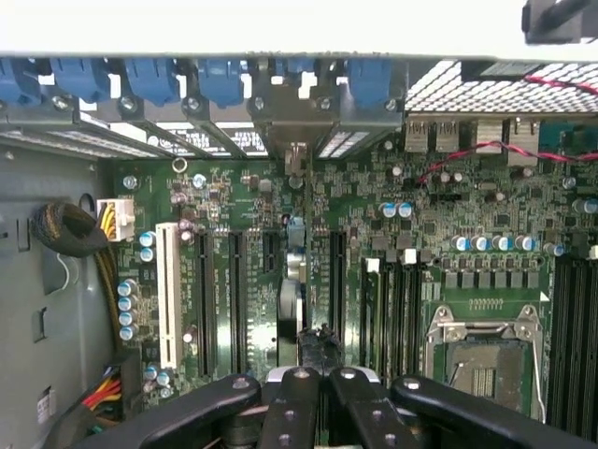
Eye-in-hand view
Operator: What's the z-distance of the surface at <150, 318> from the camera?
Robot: 9.0 inches.
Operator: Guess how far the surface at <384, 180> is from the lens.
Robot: 8.8 inches.
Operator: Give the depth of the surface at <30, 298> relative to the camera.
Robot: 6.4 inches.
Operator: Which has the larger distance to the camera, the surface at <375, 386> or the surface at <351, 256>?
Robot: The surface at <351, 256>.
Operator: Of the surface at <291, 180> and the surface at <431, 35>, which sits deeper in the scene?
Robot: The surface at <291, 180>.
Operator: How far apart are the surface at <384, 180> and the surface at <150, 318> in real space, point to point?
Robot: 6.6 inches.
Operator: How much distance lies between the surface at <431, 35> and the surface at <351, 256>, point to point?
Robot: 6.5 inches.
